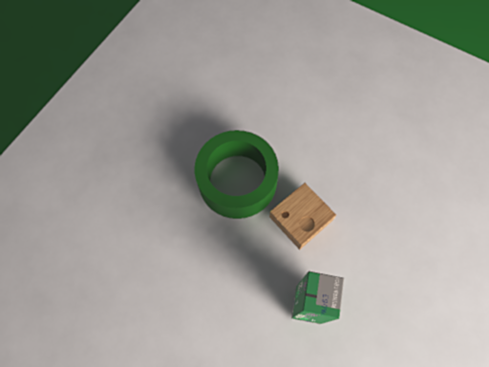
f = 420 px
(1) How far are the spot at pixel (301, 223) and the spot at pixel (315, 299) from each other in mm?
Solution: about 145 millimetres
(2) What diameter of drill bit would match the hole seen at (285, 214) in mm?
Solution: about 10 millimetres
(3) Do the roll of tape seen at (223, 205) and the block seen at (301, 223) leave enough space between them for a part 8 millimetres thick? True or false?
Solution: true
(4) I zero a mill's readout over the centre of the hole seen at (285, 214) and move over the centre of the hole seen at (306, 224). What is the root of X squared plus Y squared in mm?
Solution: about 30 millimetres
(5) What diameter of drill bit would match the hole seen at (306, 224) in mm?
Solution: about 20 millimetres
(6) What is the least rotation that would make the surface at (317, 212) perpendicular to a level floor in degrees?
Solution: about 90 deg
